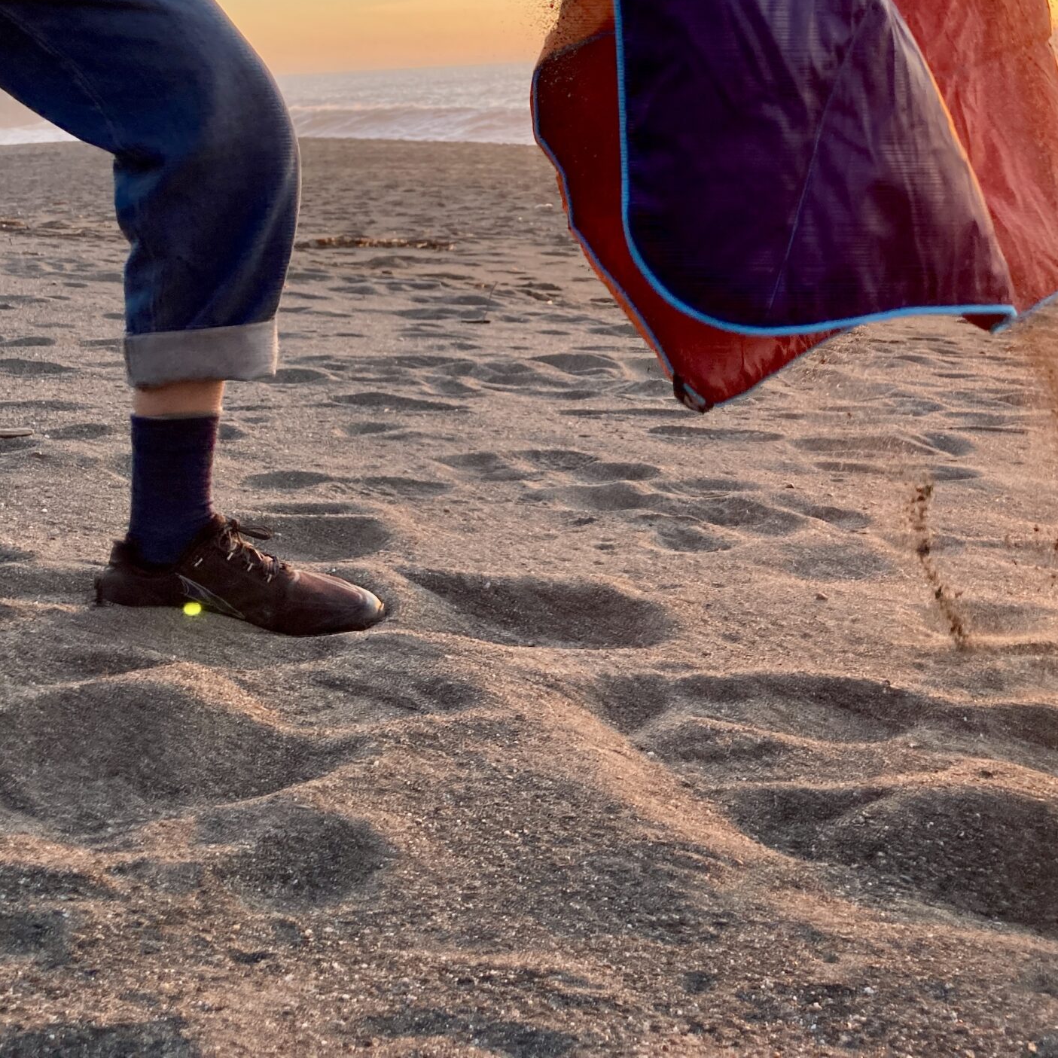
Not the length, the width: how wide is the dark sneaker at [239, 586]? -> 0.08 m
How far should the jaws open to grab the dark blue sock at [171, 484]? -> 0.08 m
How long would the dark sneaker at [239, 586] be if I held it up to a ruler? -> 0.27 m
